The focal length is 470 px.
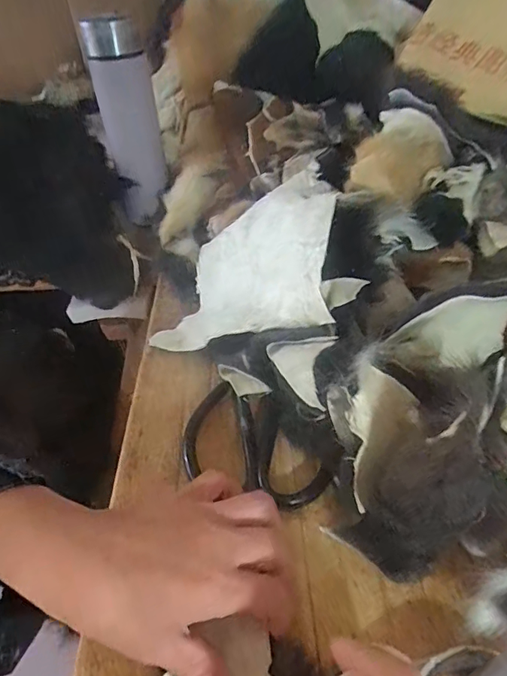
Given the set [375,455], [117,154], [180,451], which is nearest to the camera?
[375,455]

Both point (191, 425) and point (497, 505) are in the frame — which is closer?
point (497, 505)

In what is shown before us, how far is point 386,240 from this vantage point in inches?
13.93

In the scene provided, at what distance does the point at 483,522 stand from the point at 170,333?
0.900 feet

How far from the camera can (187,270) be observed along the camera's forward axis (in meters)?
0.470

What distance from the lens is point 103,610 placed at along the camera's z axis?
0.211 meters

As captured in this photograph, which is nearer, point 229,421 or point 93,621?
point 93,621

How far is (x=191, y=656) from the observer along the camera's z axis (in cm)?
22.8

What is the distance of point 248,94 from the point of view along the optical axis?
1.819 feet

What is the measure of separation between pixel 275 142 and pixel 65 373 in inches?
19.48

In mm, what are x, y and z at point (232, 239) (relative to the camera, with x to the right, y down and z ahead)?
(-18, -88, 421)

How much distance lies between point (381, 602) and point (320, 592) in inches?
1.38

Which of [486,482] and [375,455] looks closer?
[486,482]

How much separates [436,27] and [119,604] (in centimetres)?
61.2

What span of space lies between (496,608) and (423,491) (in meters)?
0.073

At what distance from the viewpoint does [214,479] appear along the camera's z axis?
0.919 ft

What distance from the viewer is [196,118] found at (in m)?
0.565

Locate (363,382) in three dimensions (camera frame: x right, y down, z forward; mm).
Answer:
(69, 28, 297)

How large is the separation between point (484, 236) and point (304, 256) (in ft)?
0.482

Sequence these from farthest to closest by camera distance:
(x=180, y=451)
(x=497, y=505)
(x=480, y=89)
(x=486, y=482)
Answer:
(x=480, y=89) → (x=180, y=451) → (x=497, y=505) → (x=486, y=482)

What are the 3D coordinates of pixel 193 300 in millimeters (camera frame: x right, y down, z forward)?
(-58, -36, 457)

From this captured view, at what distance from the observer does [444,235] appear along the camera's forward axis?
36.7 centimetres

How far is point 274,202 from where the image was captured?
0.398 meters
